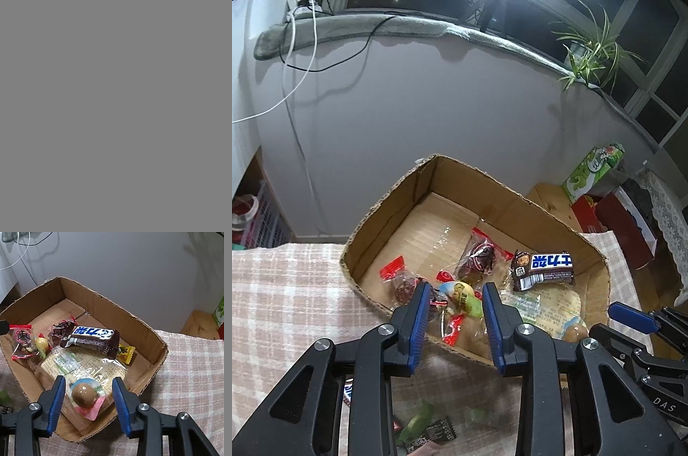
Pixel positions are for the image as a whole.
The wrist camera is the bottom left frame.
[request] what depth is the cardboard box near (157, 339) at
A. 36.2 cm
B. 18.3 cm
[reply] B.
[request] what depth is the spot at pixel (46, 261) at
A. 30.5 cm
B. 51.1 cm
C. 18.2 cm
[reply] B.
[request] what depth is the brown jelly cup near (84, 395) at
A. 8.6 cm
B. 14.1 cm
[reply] B.
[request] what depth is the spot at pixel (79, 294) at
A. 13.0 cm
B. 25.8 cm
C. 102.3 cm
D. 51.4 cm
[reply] B.
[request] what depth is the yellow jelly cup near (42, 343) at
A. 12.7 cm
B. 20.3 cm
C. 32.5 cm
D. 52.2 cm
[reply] B.
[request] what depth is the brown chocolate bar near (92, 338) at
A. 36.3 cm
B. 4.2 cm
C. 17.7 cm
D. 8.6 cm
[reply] C.
